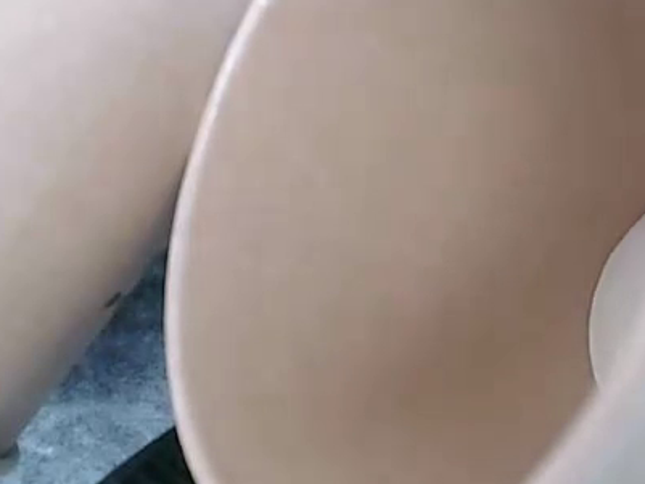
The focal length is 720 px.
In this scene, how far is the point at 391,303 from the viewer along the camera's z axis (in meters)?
0.119

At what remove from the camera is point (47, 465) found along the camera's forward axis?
13.7cm

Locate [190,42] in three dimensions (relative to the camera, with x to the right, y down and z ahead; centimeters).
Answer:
(-2.1, -3.2, 11.8)

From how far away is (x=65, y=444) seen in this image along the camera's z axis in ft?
0.452

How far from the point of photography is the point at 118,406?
0.456ft

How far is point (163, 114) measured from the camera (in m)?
0.116

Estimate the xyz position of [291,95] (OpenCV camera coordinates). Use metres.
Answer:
(-0.005, -0.022, 0.109)

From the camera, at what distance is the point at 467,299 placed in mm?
124

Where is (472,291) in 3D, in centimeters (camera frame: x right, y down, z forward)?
(2.6, 0.9, 12.4)

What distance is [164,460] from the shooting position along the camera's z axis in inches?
4.15

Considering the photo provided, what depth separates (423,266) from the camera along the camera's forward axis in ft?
0.397

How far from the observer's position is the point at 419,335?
0.395 ft
